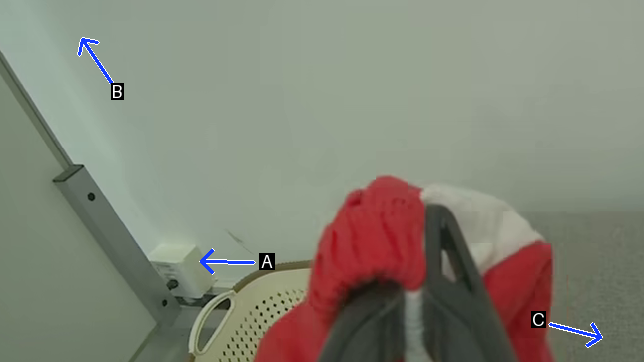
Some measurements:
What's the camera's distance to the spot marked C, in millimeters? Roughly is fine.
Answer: 253
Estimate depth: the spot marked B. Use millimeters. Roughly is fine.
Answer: 604
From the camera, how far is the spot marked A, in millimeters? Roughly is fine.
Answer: 746
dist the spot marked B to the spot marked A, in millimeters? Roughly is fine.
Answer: 331
